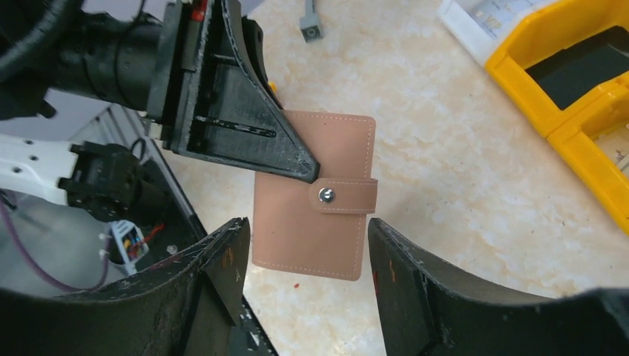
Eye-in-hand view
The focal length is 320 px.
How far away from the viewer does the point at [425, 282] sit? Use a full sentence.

In camera coordinates, the point at [425, 282] has a depth of 7.7 cm.

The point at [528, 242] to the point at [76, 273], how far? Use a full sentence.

Between the point at [528, 242] and the point at [76, 273], the distance is 63.7 cm.

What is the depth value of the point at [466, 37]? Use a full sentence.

Looking through the camera, the point at [466, 37] is about 42.4 cm away.

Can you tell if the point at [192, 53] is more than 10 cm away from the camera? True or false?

true

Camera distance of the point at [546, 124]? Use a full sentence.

Seen from the camera, the point at [546, 124] lies at a depth of 34.2 cm.

